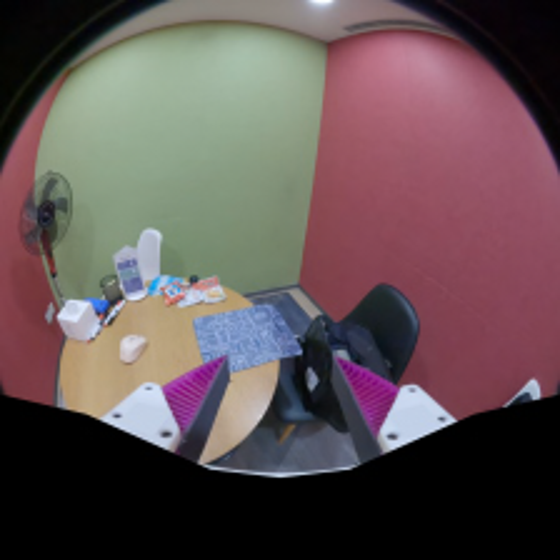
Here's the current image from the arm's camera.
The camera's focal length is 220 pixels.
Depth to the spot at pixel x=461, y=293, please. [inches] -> 32.2 in from the camera.
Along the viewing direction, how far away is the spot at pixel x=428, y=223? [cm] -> Its depth is about 93.9 cm.
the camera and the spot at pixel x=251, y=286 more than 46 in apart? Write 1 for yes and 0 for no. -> 1
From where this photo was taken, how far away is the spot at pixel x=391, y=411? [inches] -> 3.0 in or so.
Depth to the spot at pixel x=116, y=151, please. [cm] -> Looks like 91.3 cm.
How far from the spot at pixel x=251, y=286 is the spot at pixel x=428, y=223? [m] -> Around 1.563 m.
